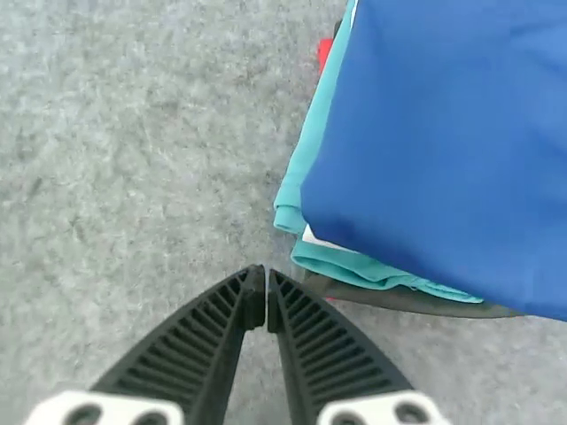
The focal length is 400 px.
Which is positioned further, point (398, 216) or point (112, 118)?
point (112, 118)

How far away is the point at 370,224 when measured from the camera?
156mm

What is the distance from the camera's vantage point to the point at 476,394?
239 mm

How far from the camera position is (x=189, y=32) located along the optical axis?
0.879 ft

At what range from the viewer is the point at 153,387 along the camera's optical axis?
81mm

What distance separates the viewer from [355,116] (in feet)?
0.551

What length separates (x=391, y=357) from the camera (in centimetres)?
24.0

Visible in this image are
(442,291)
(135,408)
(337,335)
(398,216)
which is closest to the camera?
(135,408)

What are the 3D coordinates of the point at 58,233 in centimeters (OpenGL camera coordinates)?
(-13.9, -1.2, -23.9)

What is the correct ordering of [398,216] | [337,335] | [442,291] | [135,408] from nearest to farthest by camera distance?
[135,408]
[337,335]
[398,216]
[442,291]

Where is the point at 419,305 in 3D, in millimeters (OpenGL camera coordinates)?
(68, -50, -215)

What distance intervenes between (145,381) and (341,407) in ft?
0.131

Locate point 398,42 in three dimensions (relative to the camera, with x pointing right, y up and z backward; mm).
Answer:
(46, 74, -174)

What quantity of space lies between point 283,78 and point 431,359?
201 millimetres

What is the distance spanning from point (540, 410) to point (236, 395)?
18.3cm

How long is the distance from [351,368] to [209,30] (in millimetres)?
248

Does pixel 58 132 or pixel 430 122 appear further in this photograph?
pixel 58 132

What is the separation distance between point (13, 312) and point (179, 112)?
0.152 meters

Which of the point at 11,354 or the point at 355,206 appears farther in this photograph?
the point at 11,354

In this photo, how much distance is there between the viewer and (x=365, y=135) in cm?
16.4

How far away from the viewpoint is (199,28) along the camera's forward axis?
269 millimetres

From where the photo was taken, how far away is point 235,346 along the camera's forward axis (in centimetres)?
11.0

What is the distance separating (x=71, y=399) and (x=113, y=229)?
7.27 inches
